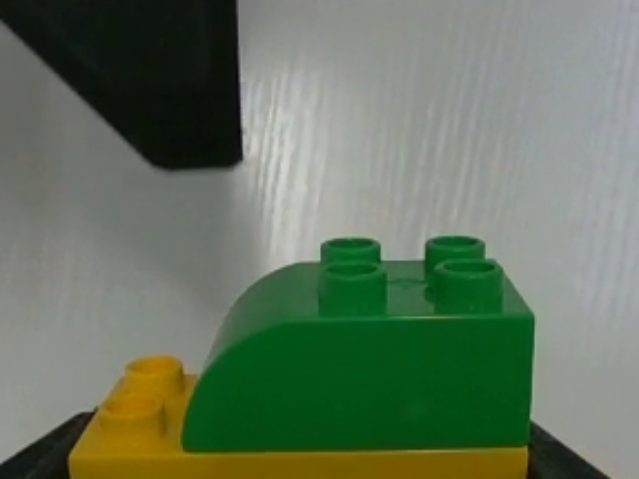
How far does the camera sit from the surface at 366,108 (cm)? 27.8
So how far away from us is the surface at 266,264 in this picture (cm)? 26.9
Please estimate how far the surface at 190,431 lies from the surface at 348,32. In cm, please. 18.9
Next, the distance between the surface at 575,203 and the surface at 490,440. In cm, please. 17.8
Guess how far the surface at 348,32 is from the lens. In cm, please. 28.1
